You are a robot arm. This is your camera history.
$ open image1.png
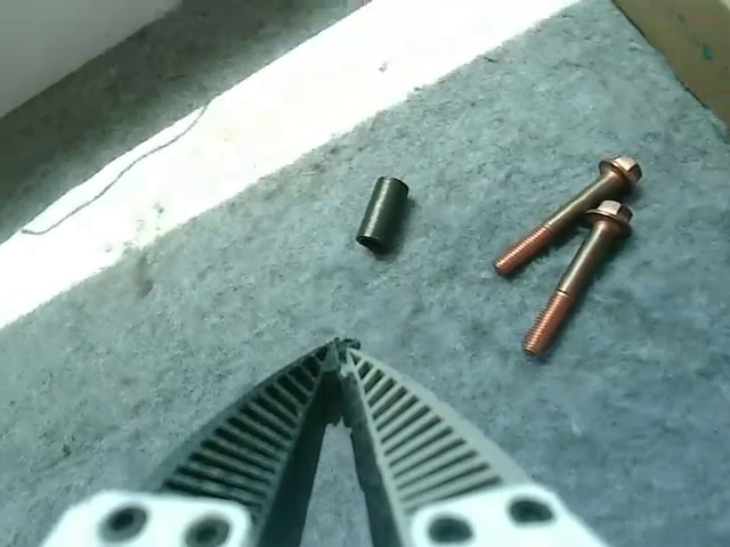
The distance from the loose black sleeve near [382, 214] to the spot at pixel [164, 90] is 210 millimeters.
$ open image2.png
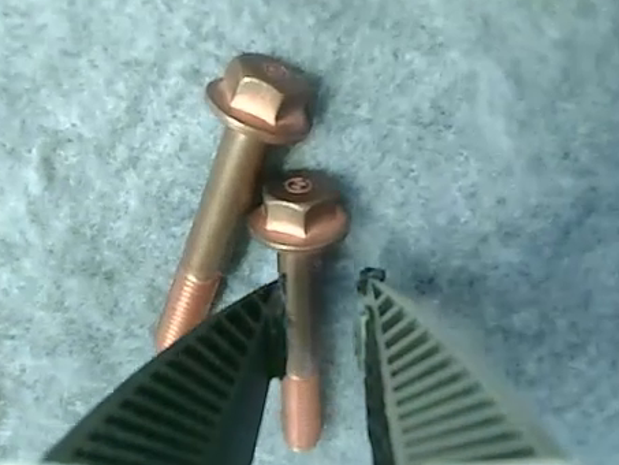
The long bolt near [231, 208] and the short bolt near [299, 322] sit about 31 millimeters from each other.
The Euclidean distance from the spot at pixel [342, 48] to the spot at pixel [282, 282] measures 49 millimeters.
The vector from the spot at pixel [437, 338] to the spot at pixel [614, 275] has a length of 60 millimeters.
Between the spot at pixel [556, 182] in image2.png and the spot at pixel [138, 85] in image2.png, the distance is 87 millimeters.
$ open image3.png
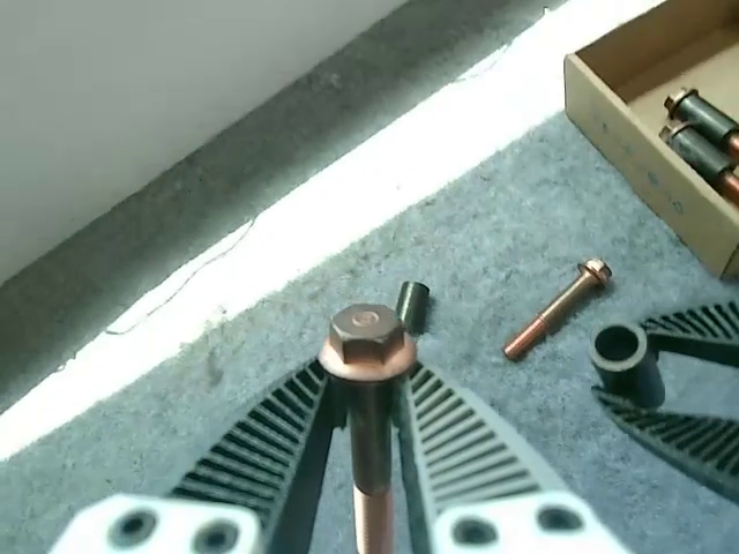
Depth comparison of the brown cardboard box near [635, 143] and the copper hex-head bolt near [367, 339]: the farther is the brown cardboard box.
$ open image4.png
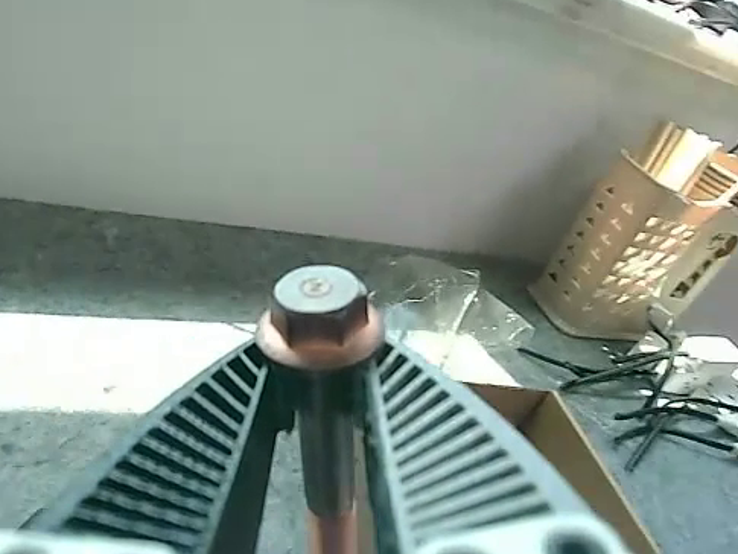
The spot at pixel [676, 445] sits 592 millimeters from the camera.
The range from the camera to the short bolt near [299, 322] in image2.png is 137 millimeters.
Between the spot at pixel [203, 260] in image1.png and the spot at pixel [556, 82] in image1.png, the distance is 213 millimeters.
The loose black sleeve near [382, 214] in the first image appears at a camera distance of 252 millimeters.
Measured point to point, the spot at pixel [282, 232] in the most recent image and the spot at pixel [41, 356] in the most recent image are 261 millimeters apart.
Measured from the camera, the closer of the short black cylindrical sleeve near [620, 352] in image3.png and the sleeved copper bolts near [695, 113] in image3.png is the short black cylindrical sleeve.
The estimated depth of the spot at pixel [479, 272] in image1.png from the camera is 240 millimeters.
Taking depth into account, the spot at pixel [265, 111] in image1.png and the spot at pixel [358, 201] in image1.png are 99 millimeters apart.
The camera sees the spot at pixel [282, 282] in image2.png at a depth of 131 millimeters.
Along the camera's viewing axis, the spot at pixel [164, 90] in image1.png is 362 millimeters out.
